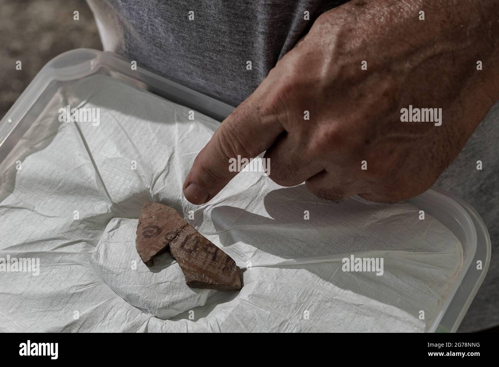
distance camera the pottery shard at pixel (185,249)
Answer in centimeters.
34.4
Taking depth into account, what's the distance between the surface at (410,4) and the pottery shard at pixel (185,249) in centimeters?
16.1
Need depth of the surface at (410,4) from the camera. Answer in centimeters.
31.4
